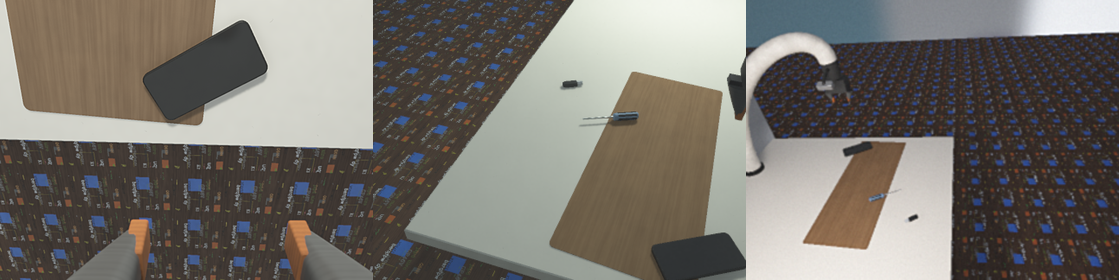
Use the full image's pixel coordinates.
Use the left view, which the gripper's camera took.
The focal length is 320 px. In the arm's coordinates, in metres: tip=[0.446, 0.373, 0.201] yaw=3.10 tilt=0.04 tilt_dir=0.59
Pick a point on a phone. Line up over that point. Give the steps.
Phone: pixel (206, 71)
Spot straight below the gripper: (210, 70)
Error right in the picture ≈ -0.004 m
Error up in the picture ≈ -0.001 m
Picture right, in the arm's axes = (cos(yaw), sin(yaw)) = (cos(3.10), sin(3.10)) = (-0.999, 0.042)
Picture up, in the arm's axes = (-sin(yaw), cos(yaw)) = (-0.042, -0.999)
Move = error right * picture right + error up * picture up = -0.004 * (-0.999, 0.042) + (-0.001) * (-0.042, -0.999) = (0.004, 0.001) m
Target = tip + move = (0.446, 0.373) + (0.004, 0.001) = (0.450, 0.374) m
Length of the move = sqrt(0.004^2 + 0.001^2) = 0.004 m
Lined up to begin with (within 0.02 m)? 0.004 < 0.02, so yes
